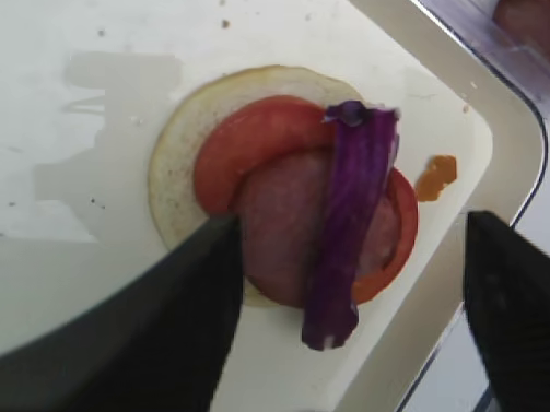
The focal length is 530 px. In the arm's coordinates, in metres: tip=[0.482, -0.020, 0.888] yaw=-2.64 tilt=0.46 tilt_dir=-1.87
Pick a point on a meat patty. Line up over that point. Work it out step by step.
Meat patty: at (280, 199)
Going straight down, the gripper lands at: (289, 199)
Gap right in the image ≈ -0.003 m
Gap up in the image ≈ 0.001 m
Image right, in the arm's axes = (cos(yaw), sin(yaw)) = (cos(-2.64), sin(-2.64)) = (-0.877, -0.481)
Image up, in the arm's axes = (-sin(yaw), cos(yaw)) = (0.481, -0.877)
Move = gap right × image right + gap up × image up = -0.003 × (-0.877, -0.481) + 0.001 × (0.481, -0.877) = (0.003, 0.001) m
Target = tip + move = (0.482, -0.020) + (0.003, 0.001) = (0.485, -0.019) m
Distance to move = √(0.003² + 0.001²) = 0.003 m
Already lined up (within 0.02 m)? 0.003 < 0.02, so yes
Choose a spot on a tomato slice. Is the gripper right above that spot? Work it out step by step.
Tomato slice: at (276, 126)
Going straight down, the gripper lands at: (289, 199)
Gap right in the image ≈ -0.003 m
Gap up in the image ≈ 0.026 m
Image right, in the arm's axes = (cos(yaw), sin(yaw)) = (cos(-2.64), sin(-2.64)) = (-0.877, -0.481)
Image up, in the arm's axes = (-sin(yaw), cos(yaw)) = (0.481, -0.877)
Move = gap right × image right + gap up × image up = -0.003 × (-0.877, -0.481) + 0.026 × (0.481, -0.877) = (0.015, -0.021) m
Target = tip + move = (0.482, -0.020) + (0.015, -0.021) = (0.497, -0.041) m
Distance to move = √(0.015² + (-0.021)²) = 0.026 m
Lined up (within 0.02 m)? 0.026 ≥ 0.02, so no
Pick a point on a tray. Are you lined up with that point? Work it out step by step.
Tray: at (113, 13)
Going straight down, the gripper lands at: (289, 199)
Gap right in the image ≈ -0.054 m
Gap up in the image ≈ 0.064 m
Image right, in the arm's axes = (cos(yaw), sin(yaw)) = (cos(-2.64), sin(-2.64)) = (-0.877, -0.481)
Image up, in the arm's axes = (-sin(yaw), cos(yaw)) = (0.481, -0.877)
Move = gap right × image right + gap up × image up = -0.054 × (-0.877, -0.481) + 0.064 × (0.481, -0.877) = (0.078, -0.030) m
Target = tip + move = (0.482, -0.020) + (0.078, -0.030) = (0.560, -0.050) m
Distance to move = √(0.078² + (-0.030)²) = 0.084 m
Lined up (within 0.02 m)? 0.084 ≥ 0.02, so no
